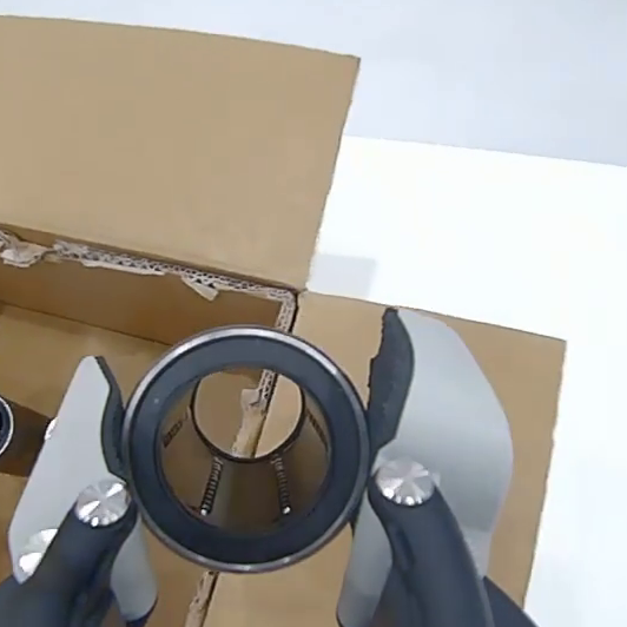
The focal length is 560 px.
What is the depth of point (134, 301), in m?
0.362
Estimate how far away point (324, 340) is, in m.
0.265
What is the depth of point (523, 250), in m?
0.434
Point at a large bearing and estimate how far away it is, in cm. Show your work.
Pixel: (236, 514)
Edge pixels: (226, 328), (267, 569)
Size in pixels = sqrt((267 - 226)^2 + (569 - 328)^2) = 244 px
True size ≈ 4.6 cm
Distance = focal length * true size / size in pixels = 560 * 4.6 / 244 = 10.6 cm
